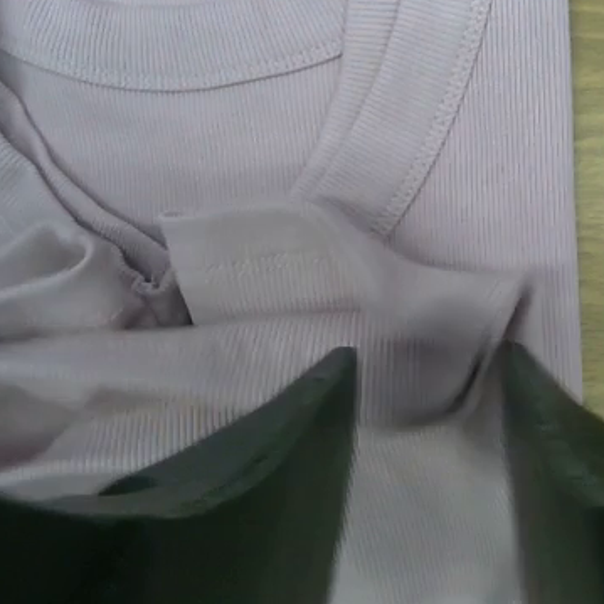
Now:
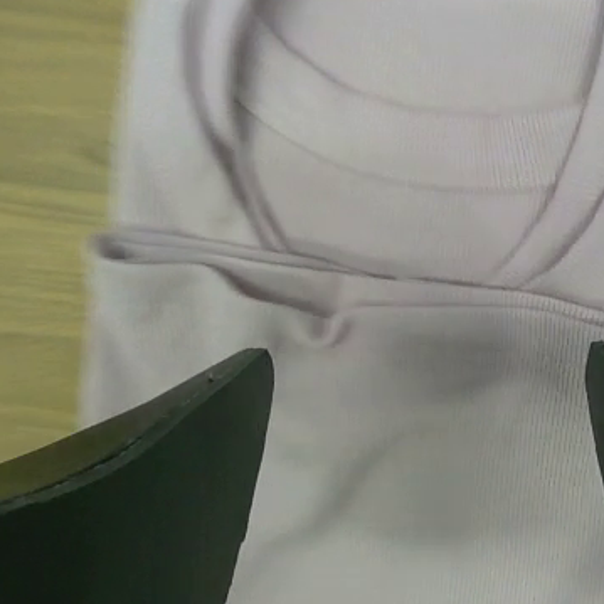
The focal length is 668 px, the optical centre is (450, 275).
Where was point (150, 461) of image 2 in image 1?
on the gripper
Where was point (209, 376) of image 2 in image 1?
on the gripper
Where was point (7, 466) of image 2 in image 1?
on the gripper
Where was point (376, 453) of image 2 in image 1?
hidden
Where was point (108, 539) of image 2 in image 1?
on the gripper
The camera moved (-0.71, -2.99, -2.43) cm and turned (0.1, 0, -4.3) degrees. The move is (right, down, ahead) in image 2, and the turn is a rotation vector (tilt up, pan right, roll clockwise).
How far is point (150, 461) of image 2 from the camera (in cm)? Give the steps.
In image 1: it moves with the camera, so can't triangulate
Depth ~ 9.0 cm
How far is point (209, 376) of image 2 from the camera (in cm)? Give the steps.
In image 1: it moves with the camera, so can't triangulate
Depth ~ 12.2 cm
